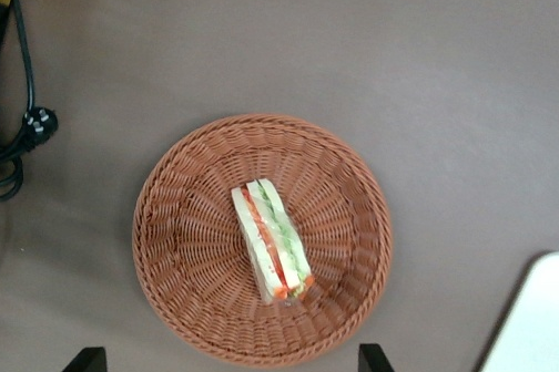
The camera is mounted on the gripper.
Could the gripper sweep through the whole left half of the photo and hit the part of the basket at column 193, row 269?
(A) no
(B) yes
(B)
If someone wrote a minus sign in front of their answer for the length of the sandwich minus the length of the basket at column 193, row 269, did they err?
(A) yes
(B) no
(B)
